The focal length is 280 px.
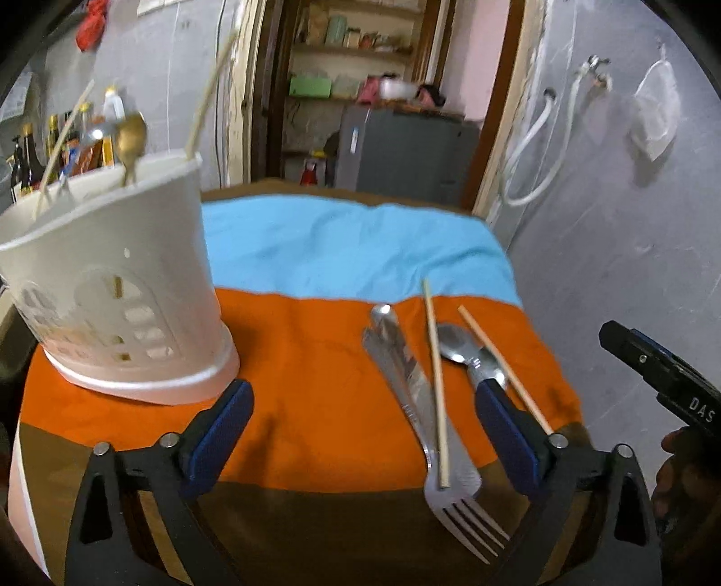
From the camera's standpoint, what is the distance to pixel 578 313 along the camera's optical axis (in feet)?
1.74

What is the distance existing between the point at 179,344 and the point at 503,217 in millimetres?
868

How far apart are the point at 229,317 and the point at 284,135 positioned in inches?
71.21

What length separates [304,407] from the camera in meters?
0.15

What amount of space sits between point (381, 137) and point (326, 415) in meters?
0.99

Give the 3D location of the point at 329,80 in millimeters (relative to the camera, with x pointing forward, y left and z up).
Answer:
(1246, 193, 1339)

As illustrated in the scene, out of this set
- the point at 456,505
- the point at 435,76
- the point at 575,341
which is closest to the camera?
the point at 456,505

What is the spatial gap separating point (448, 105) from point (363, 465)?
1671mm

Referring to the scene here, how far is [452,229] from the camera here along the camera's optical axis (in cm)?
32.1

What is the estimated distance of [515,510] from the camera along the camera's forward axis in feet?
0.37

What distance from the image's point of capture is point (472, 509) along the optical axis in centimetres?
11.4

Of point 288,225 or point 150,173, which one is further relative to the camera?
point 288,225

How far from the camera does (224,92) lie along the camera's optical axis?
0.43 meters

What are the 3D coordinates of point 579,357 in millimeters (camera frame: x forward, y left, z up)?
(518, -536, -130)

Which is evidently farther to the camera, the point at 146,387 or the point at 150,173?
the point at 146,387

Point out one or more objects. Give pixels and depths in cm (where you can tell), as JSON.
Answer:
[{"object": "cloth-covered desk", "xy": [316, 406], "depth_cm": 15.7}, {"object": "gold spoon", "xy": [130, 135]}, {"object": "white perforated utensil holder", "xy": [121, 307]}]

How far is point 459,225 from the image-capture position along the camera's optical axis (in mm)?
329

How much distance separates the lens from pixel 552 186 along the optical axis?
1.932 ft
